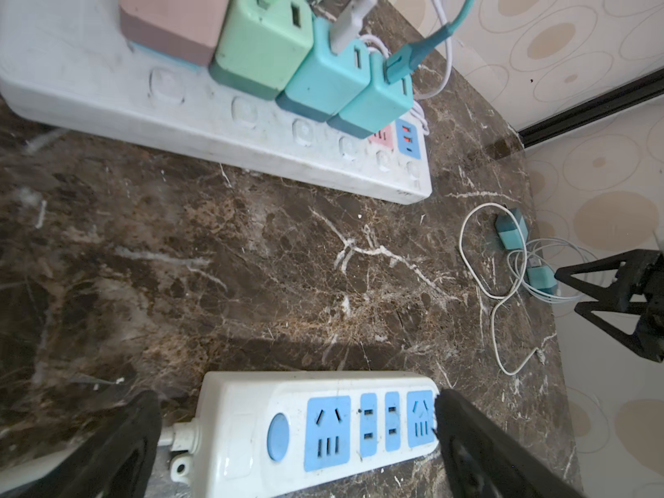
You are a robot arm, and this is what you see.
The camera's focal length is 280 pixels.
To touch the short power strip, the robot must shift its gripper 2 cm to the right, 7 cm down and 3 cm forward.
